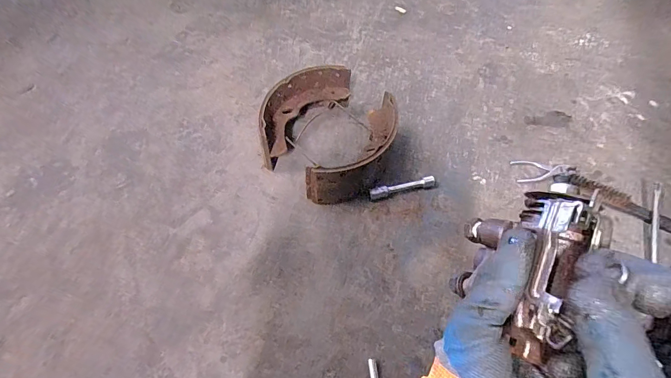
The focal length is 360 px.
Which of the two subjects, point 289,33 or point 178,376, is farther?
point 289,33

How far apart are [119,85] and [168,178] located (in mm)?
320

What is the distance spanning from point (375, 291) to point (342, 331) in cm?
9.5

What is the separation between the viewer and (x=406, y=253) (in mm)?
723

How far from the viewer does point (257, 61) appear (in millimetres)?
986

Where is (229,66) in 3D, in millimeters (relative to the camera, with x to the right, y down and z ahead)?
(-283, -325, 968)

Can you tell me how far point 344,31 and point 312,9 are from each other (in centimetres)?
13.9

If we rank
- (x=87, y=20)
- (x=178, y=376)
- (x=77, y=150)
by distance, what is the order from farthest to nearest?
1. (x=87, y=20)
2. (x=77, y=150)
3. (x=178, y=376)

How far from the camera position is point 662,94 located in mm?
1016

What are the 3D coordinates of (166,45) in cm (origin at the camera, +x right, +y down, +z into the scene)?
(-45.7, -38.8, 98.5)

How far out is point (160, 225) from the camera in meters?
0.73

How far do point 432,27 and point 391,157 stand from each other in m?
0.54

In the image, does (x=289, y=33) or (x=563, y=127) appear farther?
(x=289, y=33)

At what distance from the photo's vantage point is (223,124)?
866 mm

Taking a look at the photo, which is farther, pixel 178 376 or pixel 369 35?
pixel 369 35

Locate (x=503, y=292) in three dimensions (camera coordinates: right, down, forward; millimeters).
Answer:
(100, 62, 217)

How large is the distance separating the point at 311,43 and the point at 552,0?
0.84 meters

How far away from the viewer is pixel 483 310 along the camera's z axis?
218 millimetres

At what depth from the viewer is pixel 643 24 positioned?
1.17 m

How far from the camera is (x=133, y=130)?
0.85 meters

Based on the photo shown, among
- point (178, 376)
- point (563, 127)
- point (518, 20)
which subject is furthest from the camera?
point (518, 20)

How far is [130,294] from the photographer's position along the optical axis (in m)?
0.67

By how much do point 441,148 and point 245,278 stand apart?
0.53m
